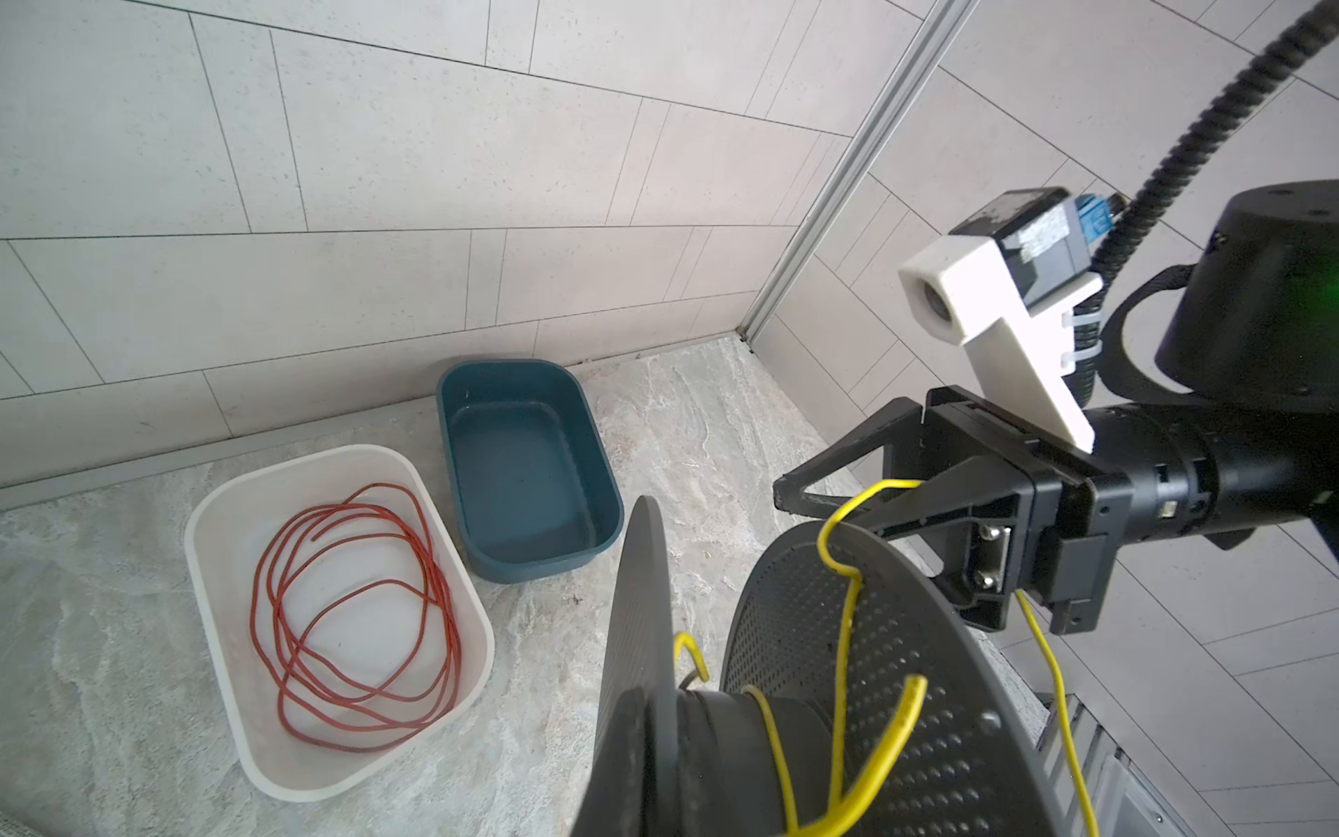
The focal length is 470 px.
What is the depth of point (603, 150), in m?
0.476
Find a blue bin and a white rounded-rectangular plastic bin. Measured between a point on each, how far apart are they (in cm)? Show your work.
Blue bin: pixel (537, 498), depth ~ 53.5 cm
White rounded-rectangular plastic bin: pixel (300, 771), depth ~ 31.9 cm
Gap across the image ~ 18.8 cm
Depth gap = 53.5 - 31.9 = 21.6 cm
Total distance = sqrt(gap across the image**2 + depth gap**2) = sqrt(18.8**2 + 21.6**2) = 28.6 cm
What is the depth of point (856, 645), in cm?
13.9
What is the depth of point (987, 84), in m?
0.579
